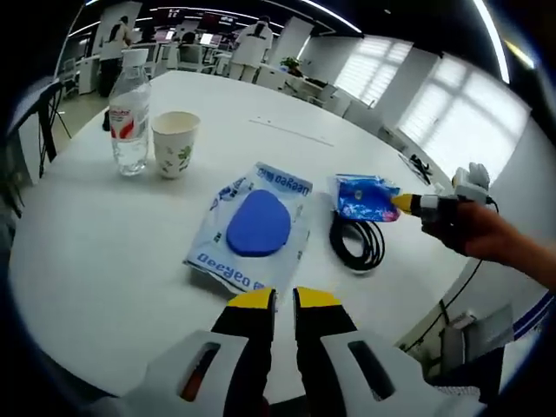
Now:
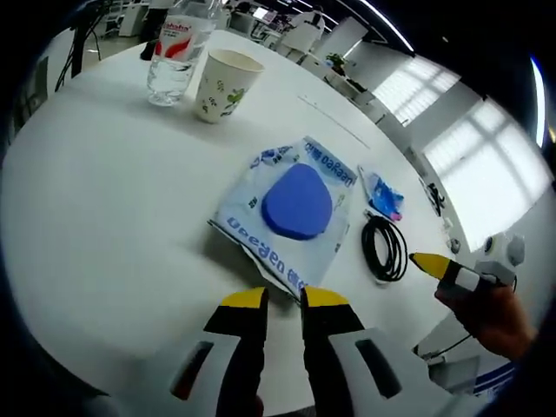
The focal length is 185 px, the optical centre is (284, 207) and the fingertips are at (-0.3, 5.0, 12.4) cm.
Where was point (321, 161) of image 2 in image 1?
[274, 181]
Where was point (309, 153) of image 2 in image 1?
[263, 177]
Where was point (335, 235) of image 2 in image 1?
[297, 244]
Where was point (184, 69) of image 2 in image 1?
[138, 143]
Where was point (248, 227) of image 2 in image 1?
[216, 257]
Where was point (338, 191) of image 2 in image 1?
[295, 203]
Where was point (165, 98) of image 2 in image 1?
[132, 168]
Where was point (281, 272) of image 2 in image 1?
[246, 285]
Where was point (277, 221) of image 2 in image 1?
[239, 246]
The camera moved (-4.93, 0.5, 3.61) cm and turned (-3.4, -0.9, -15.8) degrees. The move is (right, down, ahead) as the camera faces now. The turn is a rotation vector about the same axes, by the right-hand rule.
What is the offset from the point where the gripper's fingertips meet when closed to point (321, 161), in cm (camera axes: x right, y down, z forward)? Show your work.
Match in image 1: (274, 181)
Lens distortion: small
Without the rotation = (274, 181) rotated by (3.4, 0.9, 15.8) degrees = (286, 168)
Disparity in x = 286 - 321 = -35 px
Pixels from centre = 286 - 284 = 2 px
Depth = (focal length × move right - pixels from centre × move ahead) / disparity = (185 × (-4.93) - 2 × 3.61) / (-35) = (-912.05 - 7.22) / (-35) = -919.27 / (-35) = 26.3 cm
Right of the camera ≈ 5.4 cm
Down from the camera ≈ -6.8 cm
From the fingertips = (right, down, depth) - fingertips = (5.4, -6.8, 26.3) - (-0.3, 5.0, 12.4) = (5.7, -11.8, 13.9) cm
Between the fingers? no
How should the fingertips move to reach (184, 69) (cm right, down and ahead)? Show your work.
Match in image 1: (138, 143)
Lens distortion: too large to triangulate
Estimated depth ≈ 13.3 cm
Right of the camera ≈ -10.7 cm
Down from the camera ≈ -14.8 cm
From the fingertips = (right, down, depth) - fingertips = (-10.7, -14.8, 13.3) - (-0.3, 5.0, 12.4) = (-10.4, -19.8, 0.9) cm
Between the fingers? no
